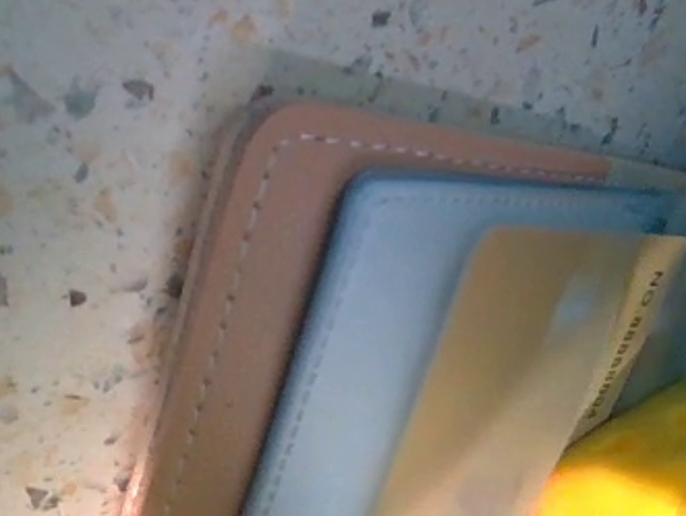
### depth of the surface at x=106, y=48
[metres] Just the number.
0.061

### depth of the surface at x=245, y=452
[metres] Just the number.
0.082

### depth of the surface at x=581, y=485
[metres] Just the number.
0.124

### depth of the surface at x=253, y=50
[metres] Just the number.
0.070

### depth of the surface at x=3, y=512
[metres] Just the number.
0.070

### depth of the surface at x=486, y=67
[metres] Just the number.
0.091

